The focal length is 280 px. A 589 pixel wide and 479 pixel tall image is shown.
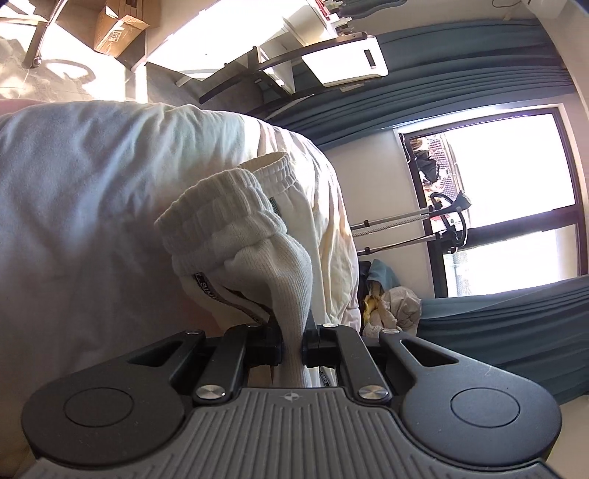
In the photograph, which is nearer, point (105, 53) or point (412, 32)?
point (105, 53)

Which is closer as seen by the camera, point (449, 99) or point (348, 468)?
point (348, 468)

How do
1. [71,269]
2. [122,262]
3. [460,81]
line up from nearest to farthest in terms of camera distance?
[71,269]
[122,262]
[460,81]

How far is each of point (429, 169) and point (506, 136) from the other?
697mm

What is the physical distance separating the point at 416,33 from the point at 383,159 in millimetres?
985

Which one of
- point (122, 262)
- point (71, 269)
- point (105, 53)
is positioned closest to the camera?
point (71, 269)

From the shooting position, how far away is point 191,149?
26.9 cm

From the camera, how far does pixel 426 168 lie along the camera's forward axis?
1.789m

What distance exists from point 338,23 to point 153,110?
1.364 m

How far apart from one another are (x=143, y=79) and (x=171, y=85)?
16.9 cm

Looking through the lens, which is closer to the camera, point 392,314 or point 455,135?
point 392,314

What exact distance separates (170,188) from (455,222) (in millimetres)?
1481

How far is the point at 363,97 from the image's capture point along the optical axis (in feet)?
5.203

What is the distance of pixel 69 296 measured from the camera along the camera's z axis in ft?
0.461

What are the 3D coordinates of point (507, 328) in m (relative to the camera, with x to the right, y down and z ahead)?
(1.493, 0.562, 1.407)

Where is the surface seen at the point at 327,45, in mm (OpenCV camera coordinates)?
(150, -834, 919)

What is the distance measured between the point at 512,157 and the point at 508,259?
2.441ft

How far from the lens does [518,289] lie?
136.1 cm

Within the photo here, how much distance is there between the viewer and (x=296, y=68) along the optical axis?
5.277 feet

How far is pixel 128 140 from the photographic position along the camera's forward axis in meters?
0.192

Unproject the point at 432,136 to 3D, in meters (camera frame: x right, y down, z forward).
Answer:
(1.039, -0.803, 1.720)

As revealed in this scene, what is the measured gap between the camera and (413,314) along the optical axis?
1500 millimetres

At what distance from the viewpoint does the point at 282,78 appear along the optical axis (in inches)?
48.56
